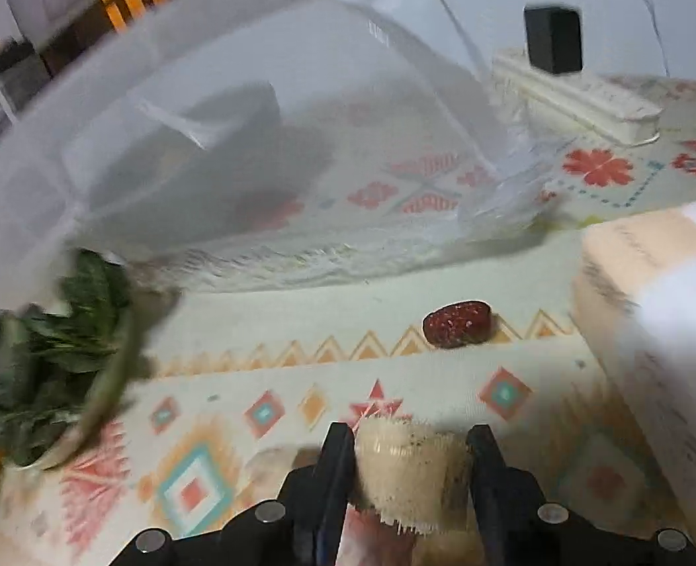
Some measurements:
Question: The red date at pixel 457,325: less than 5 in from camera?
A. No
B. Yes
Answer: A

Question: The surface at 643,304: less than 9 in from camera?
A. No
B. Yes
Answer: B

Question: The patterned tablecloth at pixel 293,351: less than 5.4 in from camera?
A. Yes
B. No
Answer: B

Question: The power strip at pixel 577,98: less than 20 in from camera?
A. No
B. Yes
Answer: B

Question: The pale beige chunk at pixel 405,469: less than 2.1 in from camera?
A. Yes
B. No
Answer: B

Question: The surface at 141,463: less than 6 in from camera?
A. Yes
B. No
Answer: B

